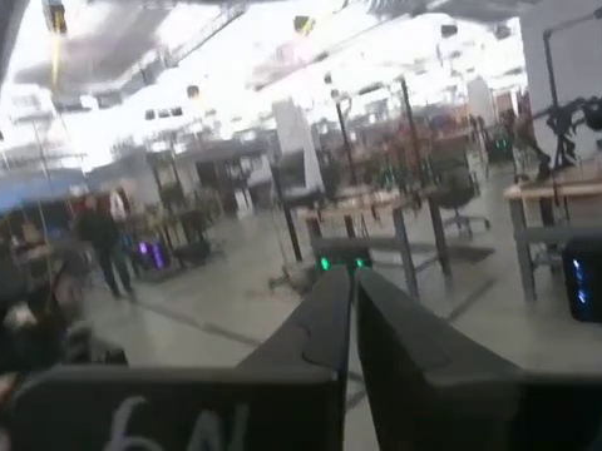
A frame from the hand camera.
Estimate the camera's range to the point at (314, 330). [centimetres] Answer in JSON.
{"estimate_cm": 7.1}
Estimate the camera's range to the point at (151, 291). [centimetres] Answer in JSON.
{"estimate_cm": 493.9}
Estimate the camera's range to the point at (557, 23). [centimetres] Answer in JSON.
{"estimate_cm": 324.2}
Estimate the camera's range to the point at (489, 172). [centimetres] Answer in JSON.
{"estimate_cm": 372.2}
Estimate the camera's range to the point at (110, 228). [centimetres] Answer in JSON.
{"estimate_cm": 450.2}
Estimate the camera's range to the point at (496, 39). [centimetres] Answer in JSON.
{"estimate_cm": 350.2}
